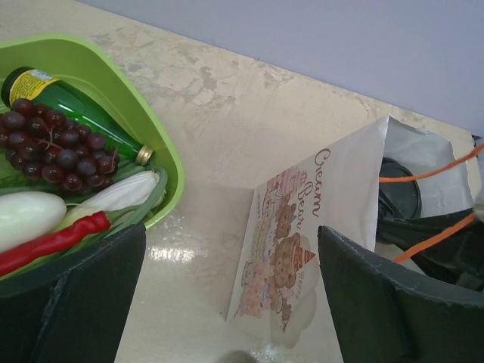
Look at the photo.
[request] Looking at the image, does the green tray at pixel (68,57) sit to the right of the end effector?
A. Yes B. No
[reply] B.
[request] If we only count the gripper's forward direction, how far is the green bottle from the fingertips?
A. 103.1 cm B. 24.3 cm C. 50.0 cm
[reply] B.
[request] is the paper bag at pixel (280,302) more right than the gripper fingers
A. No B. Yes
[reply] B.
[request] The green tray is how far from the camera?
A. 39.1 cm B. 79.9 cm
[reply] A.
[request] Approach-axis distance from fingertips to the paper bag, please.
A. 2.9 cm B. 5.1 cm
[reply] A.
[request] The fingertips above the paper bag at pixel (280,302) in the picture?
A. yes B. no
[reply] A.
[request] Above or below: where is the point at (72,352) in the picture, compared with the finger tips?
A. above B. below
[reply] B.
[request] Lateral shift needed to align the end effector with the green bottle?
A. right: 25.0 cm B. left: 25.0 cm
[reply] B.
